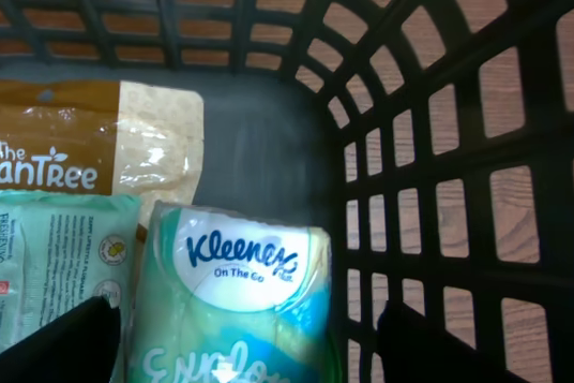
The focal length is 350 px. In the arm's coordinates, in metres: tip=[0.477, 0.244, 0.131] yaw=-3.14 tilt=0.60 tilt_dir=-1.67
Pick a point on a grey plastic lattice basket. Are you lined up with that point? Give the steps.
Grey plastic lattice basket: at (277, 141)
Where the gripper would land, going straight down: (236, 317)
Offset right in the image ≈ 0.031 m
Offset up in the image ≈ 0.081 m
Image right, in the arm's axes = (cos(yaw), sin(yaw)) = (cos(-3.14), sin(-3.14)) = (-1.000, -0.002)
Image up, in the arm's axes = (-sin(yaw), cos(yaw)) = (0.002, -1.000)
Move = offset right * image right + offset up * image up = 0.031 * (-1.000, -0.002) + 0.081 * (0.002, -1.000) = (-0.031, -0.081) m
Target = tip + move = (0.477, 0.244) + (-0.031, -0.081) = (0.446, 0.163) m
Length of the move = sqrt((-0.031)^2 + (-0.081)^2) = 0.087 m
Lined up (within 0.02 m)? 0.087 >= 0.02, so no
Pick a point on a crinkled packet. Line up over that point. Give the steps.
Crinkled packet: at (85, 137)
Where the gripper would land, going straight down: (236, 317)
Offset right in the image ≈ -0.070 m
Offset up in the image ≈ 0.069 m
Image right, in the arm's axes = (cos(yaw), sin(yaw)) = (cos(-3.14), sin(-3.14)) = (-1.000, -0.002)
Image up, in the arm's axes = (-sin(yaw), cos(yaw)) = (0.002, -1.000)
Move = offset right * image right + offset up * image up = -0.070 * (-1.000, -0.002) + 0.069 * (0.002, -1.000) = (0.070, -0.069) m
Target = tip + move = (0.477, 0.244) + (0.070, -0.069) = (0.547, 0.175) m
Length of the move = sqrt(0.070^2 + (-0.069)^2) = 0.098 m
Lined up already (within 0.02 m)? 0.098 >= 0.02, so no
